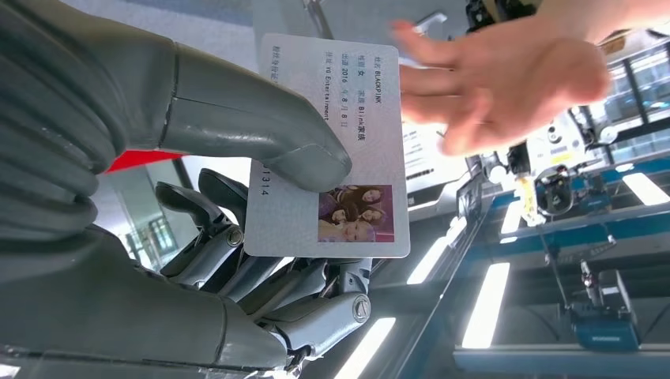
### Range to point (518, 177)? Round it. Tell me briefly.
The depth is 169 cm.

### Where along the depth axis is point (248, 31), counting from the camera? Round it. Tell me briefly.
Close to 191 cm.

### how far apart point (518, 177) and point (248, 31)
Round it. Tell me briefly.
Somewhere around 165 cm.

